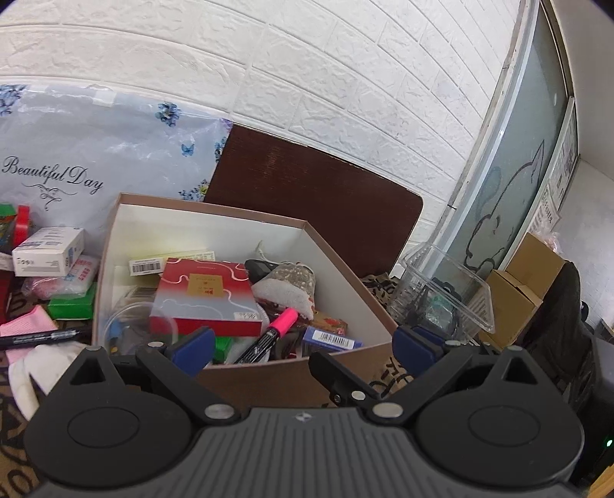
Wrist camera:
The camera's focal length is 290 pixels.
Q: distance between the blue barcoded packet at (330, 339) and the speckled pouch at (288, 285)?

9.2 cm

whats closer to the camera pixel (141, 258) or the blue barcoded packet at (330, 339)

the blue barcoded packet at (330, 339)

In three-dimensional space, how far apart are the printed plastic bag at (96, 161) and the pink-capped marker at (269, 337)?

31.2 cm

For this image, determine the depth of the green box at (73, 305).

24.3 cm

